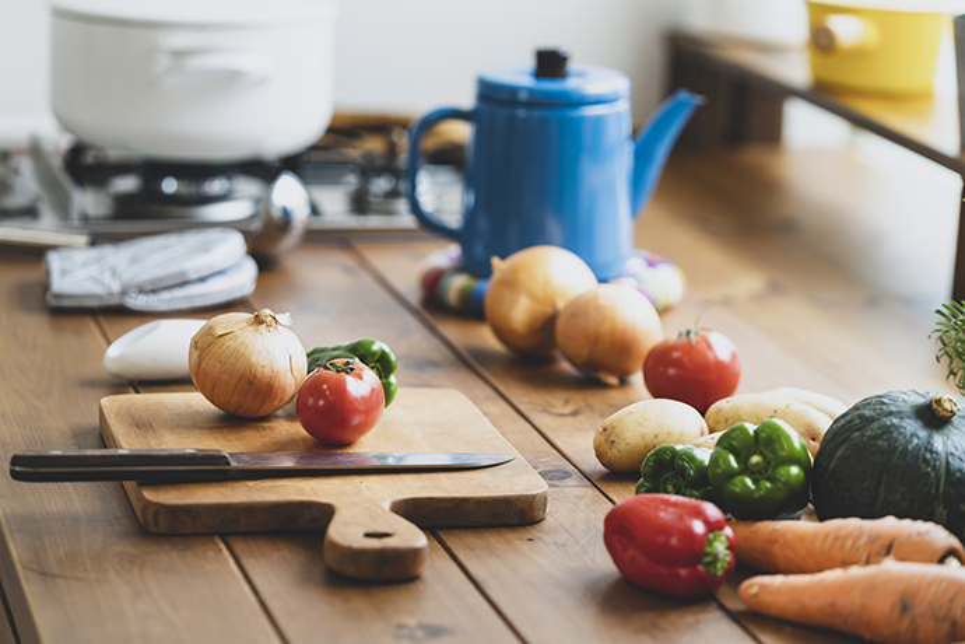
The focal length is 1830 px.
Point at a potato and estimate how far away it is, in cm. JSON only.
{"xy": [769, 410], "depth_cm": 118.7}
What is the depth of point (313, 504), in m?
1.102
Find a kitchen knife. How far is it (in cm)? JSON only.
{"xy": [228, 462], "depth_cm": 112.1}
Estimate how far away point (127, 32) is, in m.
1.565
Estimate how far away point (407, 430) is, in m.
1.206
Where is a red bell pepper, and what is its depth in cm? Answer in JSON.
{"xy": [670, 543], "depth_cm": 104.3}
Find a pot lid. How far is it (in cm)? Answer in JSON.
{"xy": [553, 83], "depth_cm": 147.2}
